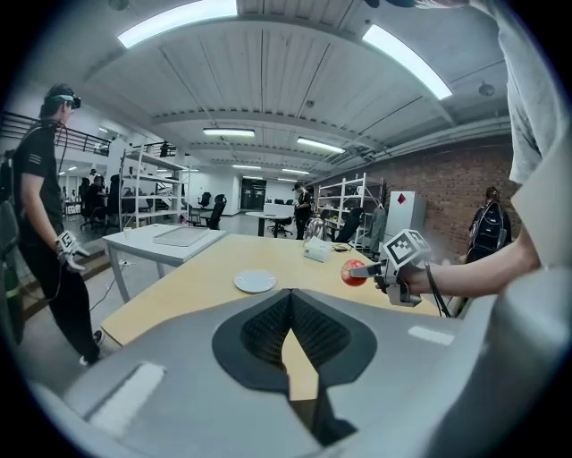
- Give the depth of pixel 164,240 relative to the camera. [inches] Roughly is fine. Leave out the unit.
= 25
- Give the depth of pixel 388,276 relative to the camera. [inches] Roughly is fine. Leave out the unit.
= 10
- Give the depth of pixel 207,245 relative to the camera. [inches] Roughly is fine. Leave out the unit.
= 30
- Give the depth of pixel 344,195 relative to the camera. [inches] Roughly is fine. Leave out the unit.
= 156
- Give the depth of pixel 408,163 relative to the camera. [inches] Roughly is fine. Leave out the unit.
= 88
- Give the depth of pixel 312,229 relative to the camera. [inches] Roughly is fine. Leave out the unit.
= 35
